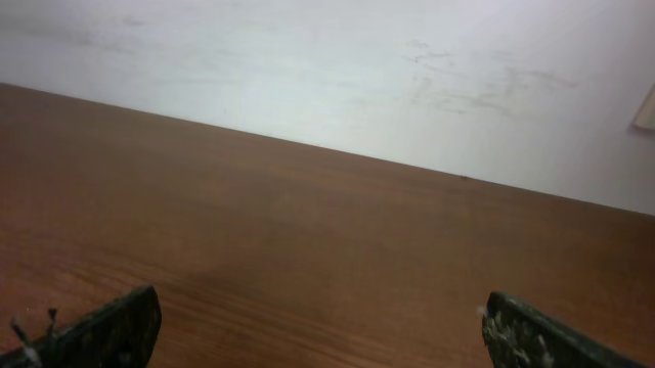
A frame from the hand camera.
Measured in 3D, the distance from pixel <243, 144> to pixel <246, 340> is 40.4 cm.
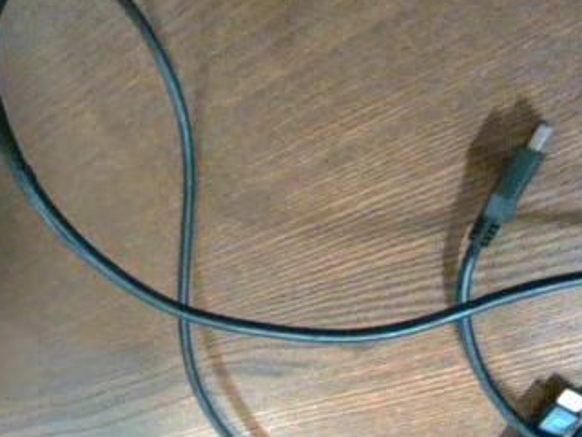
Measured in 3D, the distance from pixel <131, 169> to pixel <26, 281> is 11.5 cm.
